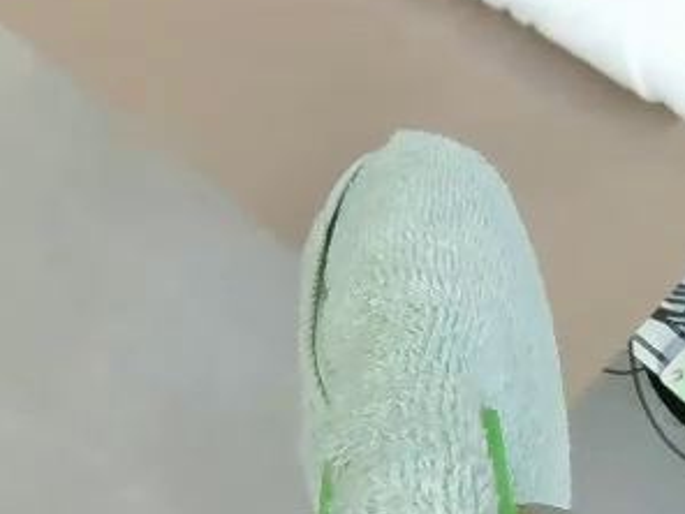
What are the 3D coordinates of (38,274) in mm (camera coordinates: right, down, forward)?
(-600, 36, 1585)

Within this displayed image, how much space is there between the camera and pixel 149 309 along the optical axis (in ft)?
5.201

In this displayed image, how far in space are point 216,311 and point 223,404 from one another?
0.639 feet

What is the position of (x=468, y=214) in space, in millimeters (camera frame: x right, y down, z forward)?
(26, -9, 174)

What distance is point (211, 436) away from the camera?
1653 mm

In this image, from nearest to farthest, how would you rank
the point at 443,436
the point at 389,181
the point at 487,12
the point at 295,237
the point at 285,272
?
the point at 443,436, the point at 389,181, the point at 487,12, the point at 295,237, the point at 285,272

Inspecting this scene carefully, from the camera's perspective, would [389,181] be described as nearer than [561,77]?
Yes

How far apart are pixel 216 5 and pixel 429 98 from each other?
163mm

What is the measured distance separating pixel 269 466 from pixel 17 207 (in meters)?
0.720

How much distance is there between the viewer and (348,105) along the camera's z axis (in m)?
0.579

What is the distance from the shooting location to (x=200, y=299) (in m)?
1.572

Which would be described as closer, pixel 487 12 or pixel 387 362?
pixel 387 362

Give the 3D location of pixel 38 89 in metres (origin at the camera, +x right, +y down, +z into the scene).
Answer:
(-0.571, -0.313, 1.484)

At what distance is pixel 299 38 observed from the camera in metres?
0.570

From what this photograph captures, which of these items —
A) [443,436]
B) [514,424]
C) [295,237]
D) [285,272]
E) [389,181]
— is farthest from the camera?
[285,272]

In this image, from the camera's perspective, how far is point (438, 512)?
0.109m

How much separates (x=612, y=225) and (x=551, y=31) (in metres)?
0.159

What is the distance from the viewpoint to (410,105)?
0.576 m

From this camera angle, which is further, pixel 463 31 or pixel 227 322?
pixel 227 322

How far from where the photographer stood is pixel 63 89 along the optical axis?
1.482m

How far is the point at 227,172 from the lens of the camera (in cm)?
59.9

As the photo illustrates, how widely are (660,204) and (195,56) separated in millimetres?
352

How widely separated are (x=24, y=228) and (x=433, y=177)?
152.2 cm
